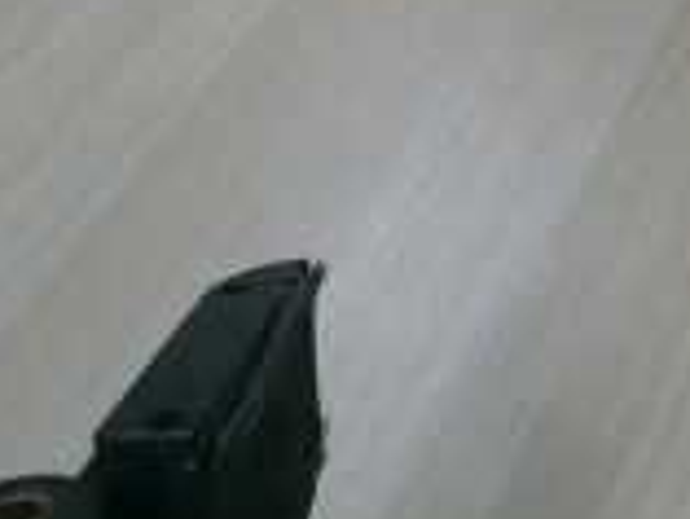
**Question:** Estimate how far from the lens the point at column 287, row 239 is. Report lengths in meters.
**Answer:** 0.190 meters.

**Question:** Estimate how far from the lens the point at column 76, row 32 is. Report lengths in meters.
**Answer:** 0.220 meters.

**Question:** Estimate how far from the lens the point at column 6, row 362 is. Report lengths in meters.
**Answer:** 0.184 meters.

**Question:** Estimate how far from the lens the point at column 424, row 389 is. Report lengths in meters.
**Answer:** 0.172 meters.

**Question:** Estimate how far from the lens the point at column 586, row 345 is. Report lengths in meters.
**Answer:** 0.173 meters.

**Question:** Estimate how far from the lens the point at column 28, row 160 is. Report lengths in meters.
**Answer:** 0.204 meters.

